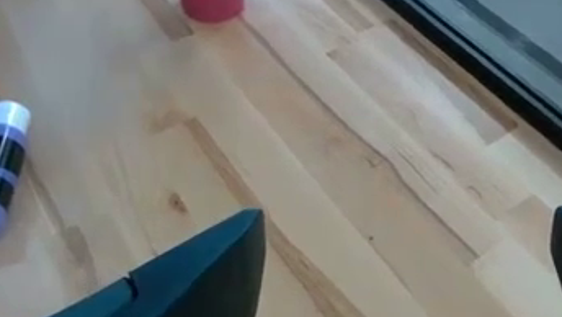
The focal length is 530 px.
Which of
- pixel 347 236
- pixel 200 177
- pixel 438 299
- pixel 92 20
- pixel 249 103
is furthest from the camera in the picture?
pixel 92 20

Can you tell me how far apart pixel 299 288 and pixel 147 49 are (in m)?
0.265

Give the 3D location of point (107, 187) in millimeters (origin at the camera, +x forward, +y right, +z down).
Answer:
(399, -119, 20)

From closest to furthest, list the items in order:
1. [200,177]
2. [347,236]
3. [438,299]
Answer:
[438,299] → [347,236] → [200,177]

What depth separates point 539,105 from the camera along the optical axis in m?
0.416

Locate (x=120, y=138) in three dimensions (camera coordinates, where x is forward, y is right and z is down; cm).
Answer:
(42.8, -11.9, -1.6)

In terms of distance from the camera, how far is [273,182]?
397mm

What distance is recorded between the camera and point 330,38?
49.9 cm

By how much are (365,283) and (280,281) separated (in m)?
0.055

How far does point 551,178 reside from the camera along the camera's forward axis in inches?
15.25

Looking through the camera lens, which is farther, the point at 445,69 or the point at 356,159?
the point at 445,69

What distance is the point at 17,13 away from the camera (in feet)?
1.730

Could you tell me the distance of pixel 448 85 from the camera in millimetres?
455

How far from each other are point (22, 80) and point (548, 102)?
1.424 feet

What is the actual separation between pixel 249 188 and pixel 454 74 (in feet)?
0.707

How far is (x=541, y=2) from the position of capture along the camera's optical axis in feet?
6.312

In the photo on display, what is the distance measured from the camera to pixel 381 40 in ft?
1.627

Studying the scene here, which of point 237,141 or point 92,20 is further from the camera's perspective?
point 92,20

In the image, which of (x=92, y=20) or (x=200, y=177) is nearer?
(x=200, y=177)

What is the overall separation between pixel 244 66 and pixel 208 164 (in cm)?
11.0

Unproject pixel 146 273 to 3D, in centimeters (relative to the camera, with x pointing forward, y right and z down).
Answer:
(8.1, -1.9, 1.6)

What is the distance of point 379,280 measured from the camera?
0.344m

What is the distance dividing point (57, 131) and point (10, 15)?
0.532 feet
